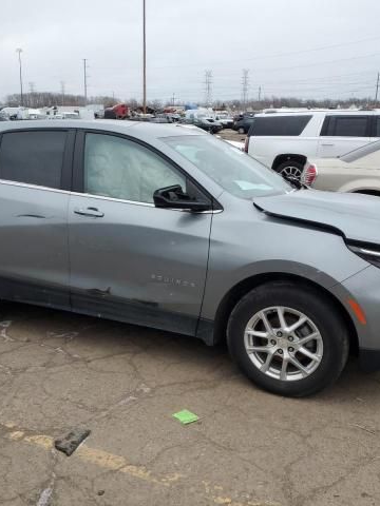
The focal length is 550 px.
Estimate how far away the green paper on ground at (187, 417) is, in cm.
335.9
